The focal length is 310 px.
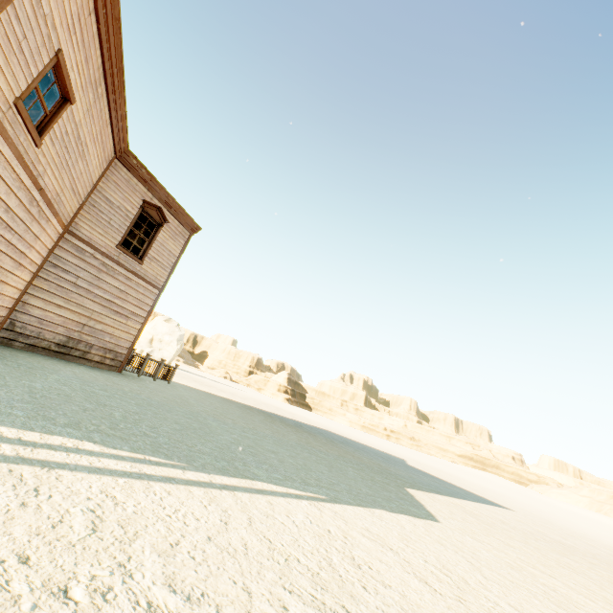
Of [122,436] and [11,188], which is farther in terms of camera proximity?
[11,188]

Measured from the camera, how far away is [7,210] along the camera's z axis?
6.20 m

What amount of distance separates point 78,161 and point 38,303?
434cm

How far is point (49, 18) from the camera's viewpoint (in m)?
4.86

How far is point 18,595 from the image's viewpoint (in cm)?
141

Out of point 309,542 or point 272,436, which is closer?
point 309,542

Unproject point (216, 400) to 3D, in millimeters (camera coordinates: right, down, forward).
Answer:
(-4559, 4802, 15602)

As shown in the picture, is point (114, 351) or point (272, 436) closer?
point (272, 436)

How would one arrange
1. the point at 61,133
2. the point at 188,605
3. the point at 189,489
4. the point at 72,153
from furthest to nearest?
the point at 72,153 > the point at 61,133 > the point at 189,489 > the point at 188,605

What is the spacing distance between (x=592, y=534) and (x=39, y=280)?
27949mm

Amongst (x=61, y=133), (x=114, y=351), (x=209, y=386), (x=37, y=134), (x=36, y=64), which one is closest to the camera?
(x=36, y=64)

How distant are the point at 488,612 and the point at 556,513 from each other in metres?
32.1

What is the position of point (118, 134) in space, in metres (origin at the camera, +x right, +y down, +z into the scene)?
(-5.71, -5.21, 9.30)

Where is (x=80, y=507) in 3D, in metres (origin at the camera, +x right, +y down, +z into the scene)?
(-1.67, 1.49, 2.27)

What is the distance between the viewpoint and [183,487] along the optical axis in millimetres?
3311

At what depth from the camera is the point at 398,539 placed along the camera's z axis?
4148mm

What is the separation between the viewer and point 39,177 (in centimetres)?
671

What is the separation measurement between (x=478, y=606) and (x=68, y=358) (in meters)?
12.1

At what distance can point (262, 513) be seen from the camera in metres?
3.36

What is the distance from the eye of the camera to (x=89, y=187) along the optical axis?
945 cm

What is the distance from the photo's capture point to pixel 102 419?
4.79 m

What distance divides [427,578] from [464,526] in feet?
14.4

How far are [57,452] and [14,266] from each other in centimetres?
697
